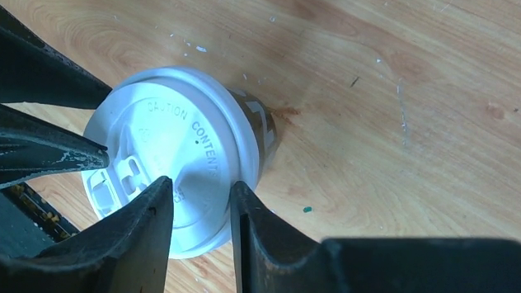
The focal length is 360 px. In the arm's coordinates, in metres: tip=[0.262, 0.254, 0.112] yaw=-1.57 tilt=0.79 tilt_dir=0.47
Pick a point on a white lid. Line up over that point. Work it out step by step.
White lid: pixel (169, 123)
Spot straight below the gripper: (201, 185)
Gap right in the picture ≈ -0.014 m
Gap up in the picture ≈ 0.026 m
Picture right, in the arm's axes = (cos(yaw), sin(yaw)) = (cos(-1.57), sin(-1.57)) = (0.001, -1.000)
Picture up, in the arm's axes = (-sin(yaw), cos(yaw)) = (1.000, 0.001)
Move = gap right · picture right + gap up · picture up = -0.014 · (0.001, -1.000) + 0.026 · (1.000, 0.001) = (0.026, 0.014) m
Goal = tip + move = (0.262, 0.254) + (0.026, 0.014) = (0.288, 0.268) m
Length of the move = √(0.026² + 0.014²) = 0.030 m
Lined up to begin with (within 0.02 m)? 0.030 ≥ 0.02, so no
